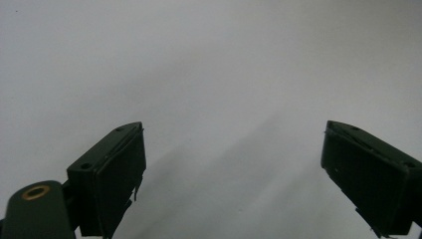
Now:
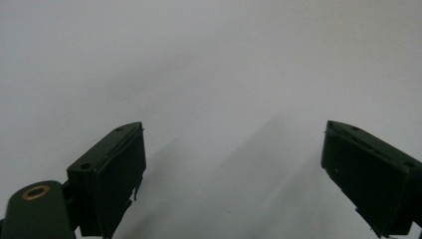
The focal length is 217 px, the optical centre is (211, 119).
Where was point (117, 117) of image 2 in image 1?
[120, 121]
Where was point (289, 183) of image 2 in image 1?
[287, 184]
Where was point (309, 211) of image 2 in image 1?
[307, 211]
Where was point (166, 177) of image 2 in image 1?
[168, 179]
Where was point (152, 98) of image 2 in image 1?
[154, 102]
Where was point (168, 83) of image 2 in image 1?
[169, 88]
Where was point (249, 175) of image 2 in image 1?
[248, 177]
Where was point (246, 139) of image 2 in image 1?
[245, 142]
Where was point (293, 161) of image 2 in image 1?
[291, 163]
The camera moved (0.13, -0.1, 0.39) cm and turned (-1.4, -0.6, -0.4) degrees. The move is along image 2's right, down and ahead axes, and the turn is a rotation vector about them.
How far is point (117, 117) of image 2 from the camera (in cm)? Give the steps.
Match in image 1: (120, 121)
Lens distortion: small
With the camera's turn undone = (120, 121) rotated by (1.4, 0.6, 0.4) degrees = (123, 115)
Parallax in x = 123 - 117 = 6 px, too small to triangulate
Depth: about 12.6 cm
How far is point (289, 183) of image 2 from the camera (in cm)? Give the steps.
Match in image 1: (287, 184)
Lens distortion: small
With the camera's turn undone = (287, 184) rotated by (1.4, 0.6, 0.4) degrees = (289, 179)
Parallax in y = 179 - 183 = -4 px, too small to triangulate
Depth: about 11.4 cm
